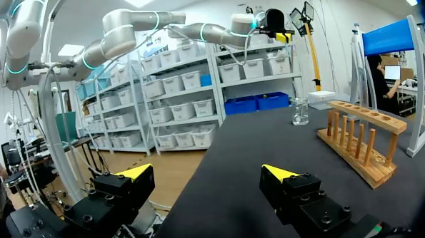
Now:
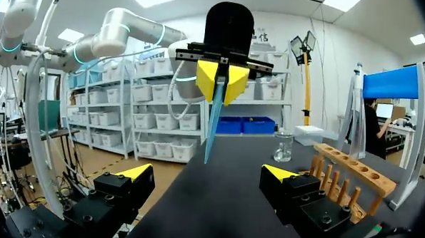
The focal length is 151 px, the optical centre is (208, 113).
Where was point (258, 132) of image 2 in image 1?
[274, 107]
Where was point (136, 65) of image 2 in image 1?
[143, 63]
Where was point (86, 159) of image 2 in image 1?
[110, 163]
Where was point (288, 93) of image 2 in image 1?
[297, 65]
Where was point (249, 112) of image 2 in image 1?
[262, 90]
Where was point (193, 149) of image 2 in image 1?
[212, 133]
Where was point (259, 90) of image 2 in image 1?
[268, 66]
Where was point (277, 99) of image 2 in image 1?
[286, 72]
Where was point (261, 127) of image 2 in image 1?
[275, 102]
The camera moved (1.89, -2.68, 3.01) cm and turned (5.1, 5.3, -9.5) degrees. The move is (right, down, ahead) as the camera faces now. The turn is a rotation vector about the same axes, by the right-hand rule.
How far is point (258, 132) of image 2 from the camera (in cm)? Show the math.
Same point in image 1: (274, 107)
Lens distortion: too large to triangulate
Depth by eye ≈ 180.4 cm
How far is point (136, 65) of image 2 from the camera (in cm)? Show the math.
Same point in image 1: (143, 63)
Lens distortion: too large to triangulate
Depth by eye ≈ 214.0 cm
